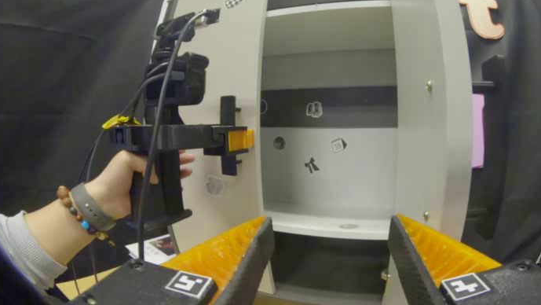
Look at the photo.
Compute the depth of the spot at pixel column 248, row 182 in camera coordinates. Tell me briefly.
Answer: Roughly 0.461 metres.
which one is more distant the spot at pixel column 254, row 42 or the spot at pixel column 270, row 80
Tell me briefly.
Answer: The more distant is the spot at pixel column 270, row 80.
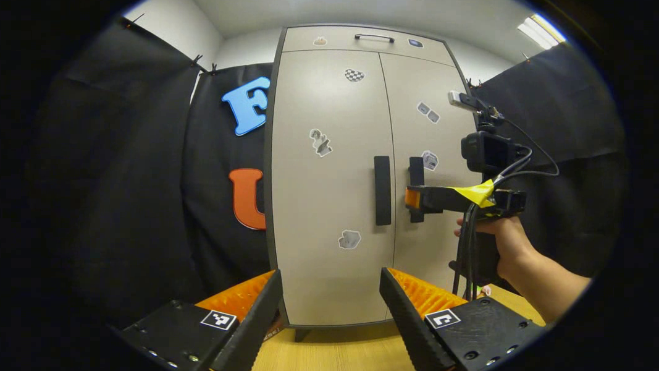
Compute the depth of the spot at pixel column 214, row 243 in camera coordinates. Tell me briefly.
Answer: Roughly 0.753 metres.
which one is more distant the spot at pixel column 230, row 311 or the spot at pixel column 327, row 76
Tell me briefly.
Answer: The more distant is the spot at pixel column 327, row 76.
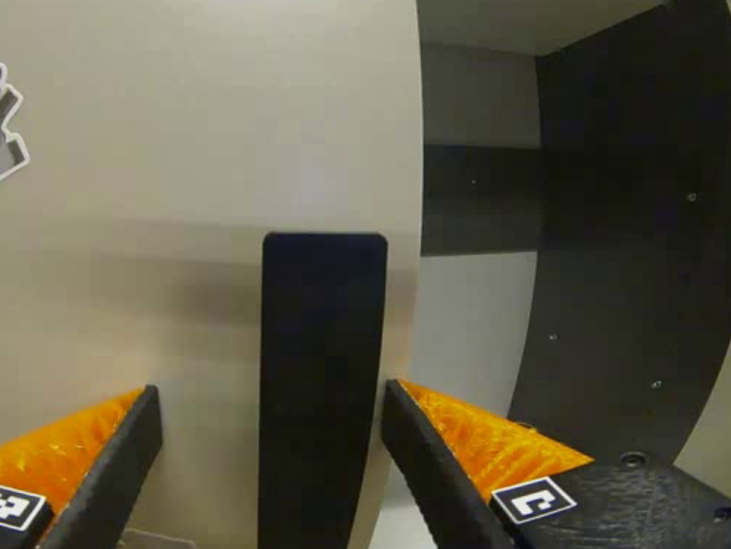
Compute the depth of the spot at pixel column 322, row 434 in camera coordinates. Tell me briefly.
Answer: Roughly 0.123 metres.
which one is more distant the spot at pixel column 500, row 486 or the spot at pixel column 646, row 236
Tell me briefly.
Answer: The more distant is the spot at pixel column 646, row 236.
